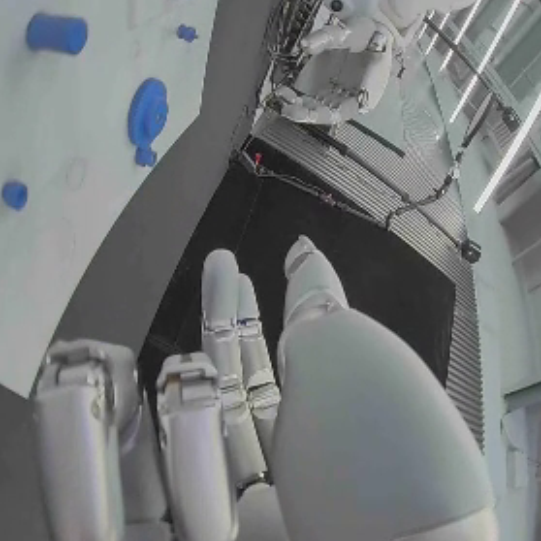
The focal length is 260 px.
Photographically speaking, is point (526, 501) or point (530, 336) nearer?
point (526, 501)

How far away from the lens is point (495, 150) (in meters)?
2.55

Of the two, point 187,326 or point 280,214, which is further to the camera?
point 280,214

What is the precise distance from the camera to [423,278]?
1319 millimetres

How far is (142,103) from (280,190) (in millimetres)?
958

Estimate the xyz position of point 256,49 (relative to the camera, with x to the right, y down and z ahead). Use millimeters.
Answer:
(-47, -423, 562)

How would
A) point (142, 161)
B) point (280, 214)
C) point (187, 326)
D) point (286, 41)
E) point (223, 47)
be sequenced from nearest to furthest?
point (142, 161) → point (223, 47) → point (286, 41) → point (187, 326) → point (280, 214)

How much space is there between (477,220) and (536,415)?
1.64 m

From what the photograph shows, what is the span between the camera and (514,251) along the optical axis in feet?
7.40

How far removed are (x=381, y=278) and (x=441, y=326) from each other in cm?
48.3

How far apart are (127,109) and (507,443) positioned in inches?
89.21

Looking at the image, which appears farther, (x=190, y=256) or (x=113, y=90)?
(x=190, y=256)

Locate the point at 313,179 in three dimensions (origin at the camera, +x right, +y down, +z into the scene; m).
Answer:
(0.185, -0.335, 1.169)

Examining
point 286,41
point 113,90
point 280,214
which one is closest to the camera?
point 113,90

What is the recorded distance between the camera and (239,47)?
460 millimetres

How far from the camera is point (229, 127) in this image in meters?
0.66

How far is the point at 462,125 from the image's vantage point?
2859mm

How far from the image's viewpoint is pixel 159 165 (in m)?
0.37

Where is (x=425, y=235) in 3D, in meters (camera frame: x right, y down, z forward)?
(1.029, -0.221, 1.566)

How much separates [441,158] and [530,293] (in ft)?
5.36

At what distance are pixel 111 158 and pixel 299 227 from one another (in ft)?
3.12

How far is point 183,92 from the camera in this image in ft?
1.10

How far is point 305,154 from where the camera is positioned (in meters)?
1.20
